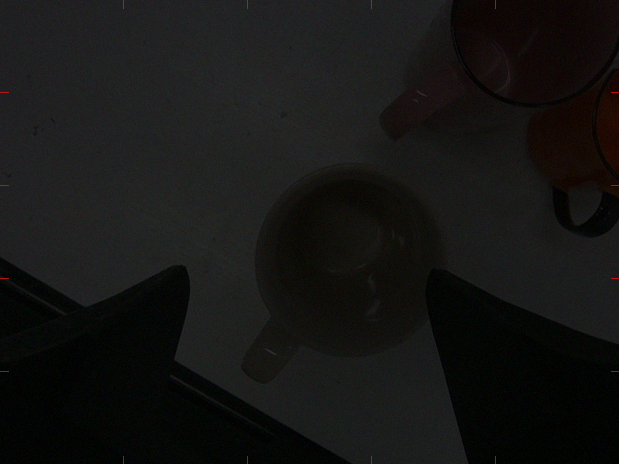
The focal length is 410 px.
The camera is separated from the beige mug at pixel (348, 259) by 322mm.
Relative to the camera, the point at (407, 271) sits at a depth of 229mm.
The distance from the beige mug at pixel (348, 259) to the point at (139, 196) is 176mm.
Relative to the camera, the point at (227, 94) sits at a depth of 317mm.
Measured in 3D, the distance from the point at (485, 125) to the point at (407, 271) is 111mm.
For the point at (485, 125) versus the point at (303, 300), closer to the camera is the point at (303, 300).
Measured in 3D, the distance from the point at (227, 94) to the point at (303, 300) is 185mm.
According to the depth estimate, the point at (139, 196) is 327mm from the camera.
